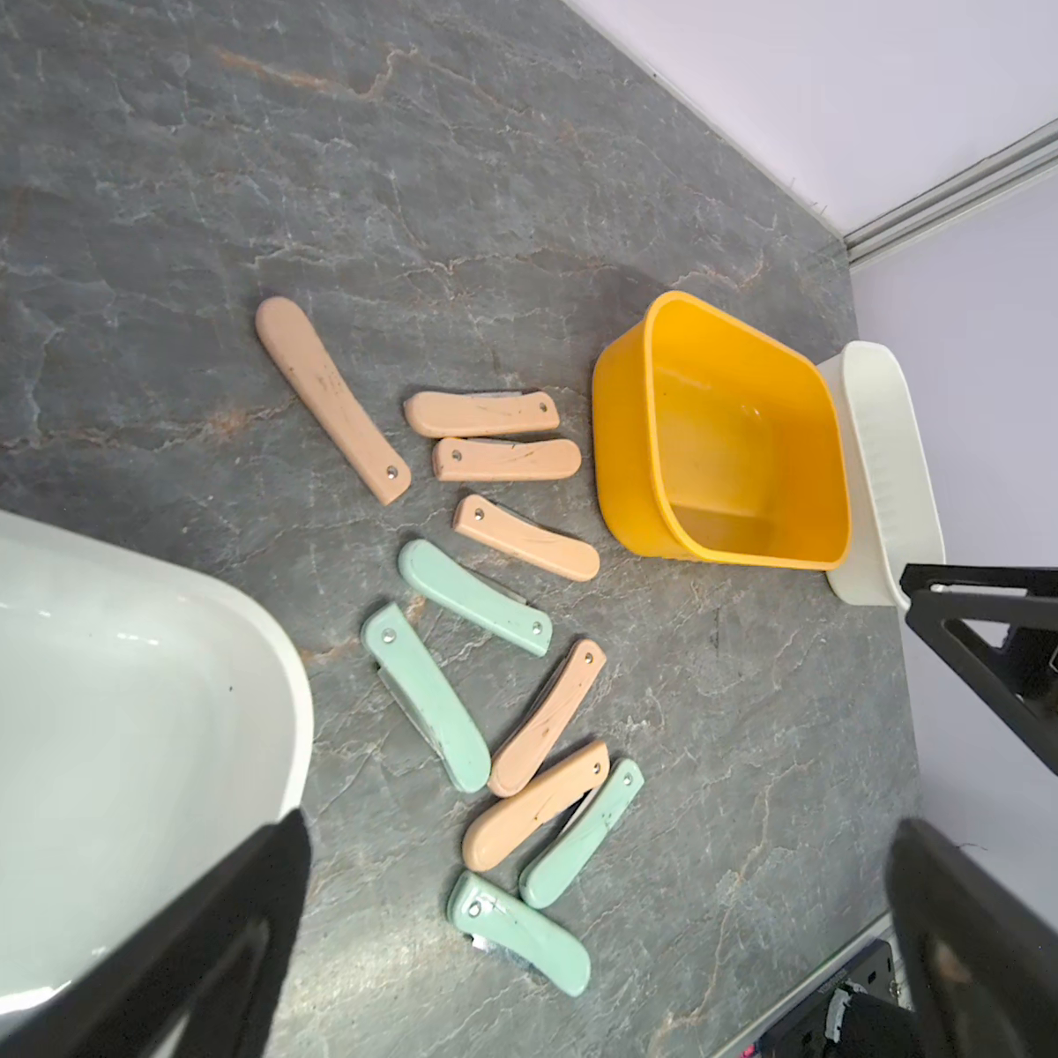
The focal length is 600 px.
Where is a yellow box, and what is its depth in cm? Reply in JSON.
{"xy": [721, 479], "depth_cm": 49.3}
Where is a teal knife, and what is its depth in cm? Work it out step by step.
Pixel: (409, 674)
Endpoints: (372, 616), (484, 784)
Apparent span = √((484 - 372)² + (784 - 616)²) = 202 px
True span ≈ 9.7 cm
Distance from the camera = focal length · true span / apparent span = 600 · 9.7 / 202 = 28.8 cm
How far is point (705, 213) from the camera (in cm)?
55.2
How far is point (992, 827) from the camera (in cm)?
67.6
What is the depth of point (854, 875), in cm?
53.2
